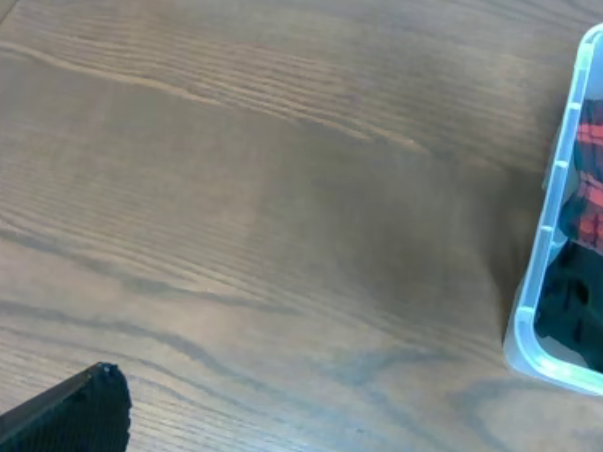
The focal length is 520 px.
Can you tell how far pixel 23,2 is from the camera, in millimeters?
633 millimeters.
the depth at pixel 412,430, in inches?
16.4 inches.
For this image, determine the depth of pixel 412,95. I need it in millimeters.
525 millimeters.
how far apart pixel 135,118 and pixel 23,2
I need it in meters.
0.226 meters.
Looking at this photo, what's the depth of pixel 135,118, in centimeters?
55.6 centimeters.
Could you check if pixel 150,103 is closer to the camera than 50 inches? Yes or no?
Yes.
